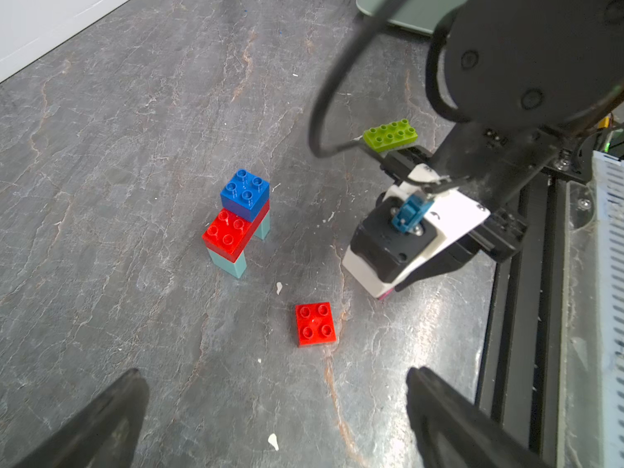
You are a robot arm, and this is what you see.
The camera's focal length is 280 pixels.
Camera view: the blue brick @ (x=244, y=193) left or right of the gripper? Answer in JSON.
Answer: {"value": "left"}
Camera view: the long lime brick @ (x=391, y=133) left or right of the gripper? Answer in JSON.
Answer: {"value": "right"}
Camera view: the partly built giraffe left or right of the gripper? Answer in JSON.
Answer: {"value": "left"}
how far forward must the claw go to be level with the blue brick @ (x=244, y=193)
Use millimetres. Answer in JSON.
Answer: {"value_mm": 155}
